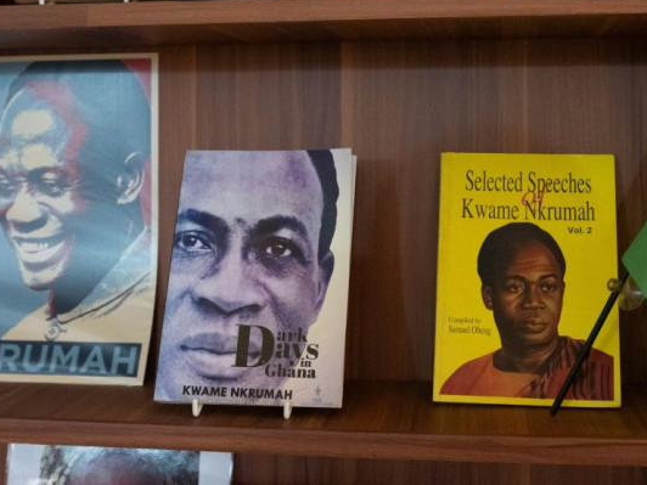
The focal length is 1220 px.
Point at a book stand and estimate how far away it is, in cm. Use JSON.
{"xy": [200, 407], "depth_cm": 99.9}
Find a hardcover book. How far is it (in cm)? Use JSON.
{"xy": [259, 278], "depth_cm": 103.3}
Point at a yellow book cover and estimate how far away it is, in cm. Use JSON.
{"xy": [525, 280], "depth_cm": 103.8}
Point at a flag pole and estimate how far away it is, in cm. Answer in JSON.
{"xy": [624, 278], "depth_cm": 98.2}
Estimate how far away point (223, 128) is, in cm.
112.8
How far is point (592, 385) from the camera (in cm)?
101.0
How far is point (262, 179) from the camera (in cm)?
106.5
